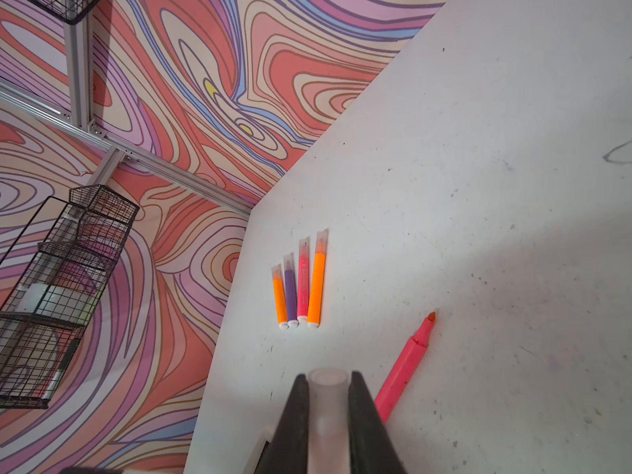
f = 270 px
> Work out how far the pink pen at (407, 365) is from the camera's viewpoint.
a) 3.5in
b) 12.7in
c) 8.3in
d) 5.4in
c
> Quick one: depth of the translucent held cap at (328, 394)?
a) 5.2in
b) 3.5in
b
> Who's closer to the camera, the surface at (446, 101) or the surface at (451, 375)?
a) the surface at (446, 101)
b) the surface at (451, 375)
b
